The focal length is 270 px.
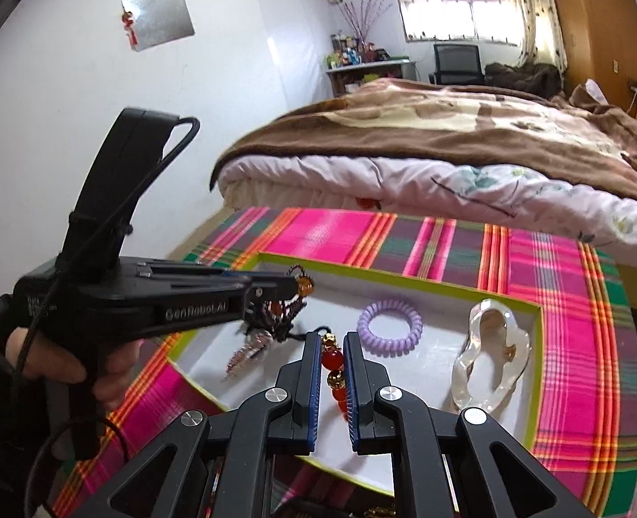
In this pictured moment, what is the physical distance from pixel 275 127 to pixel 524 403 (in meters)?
0.935

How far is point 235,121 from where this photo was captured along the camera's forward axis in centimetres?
152.0

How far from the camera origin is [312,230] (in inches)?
14.12

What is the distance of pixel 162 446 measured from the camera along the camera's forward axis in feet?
0.155

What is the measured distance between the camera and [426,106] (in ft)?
2.835

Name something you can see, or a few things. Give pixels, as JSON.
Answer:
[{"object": "purple coil hair tie", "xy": [390, 321]}]

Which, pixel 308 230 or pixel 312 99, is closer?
pixel 308 230

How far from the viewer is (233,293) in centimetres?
12.6

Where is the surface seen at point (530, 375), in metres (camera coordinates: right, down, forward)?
(0.146, 0.079, 0.134)

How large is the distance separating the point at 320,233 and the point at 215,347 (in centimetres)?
18.7

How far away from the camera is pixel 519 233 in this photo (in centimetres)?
25.8

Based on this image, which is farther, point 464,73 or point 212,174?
point 464,73

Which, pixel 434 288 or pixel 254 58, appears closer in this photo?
pixel 434 288

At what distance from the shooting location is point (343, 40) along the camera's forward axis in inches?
82.23

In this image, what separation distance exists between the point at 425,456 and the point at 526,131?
3.302ft

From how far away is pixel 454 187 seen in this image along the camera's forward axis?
1.621ft

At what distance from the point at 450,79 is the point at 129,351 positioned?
2.733 m

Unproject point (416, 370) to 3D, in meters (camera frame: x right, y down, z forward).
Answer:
(0.072, 0.081, 0.180)
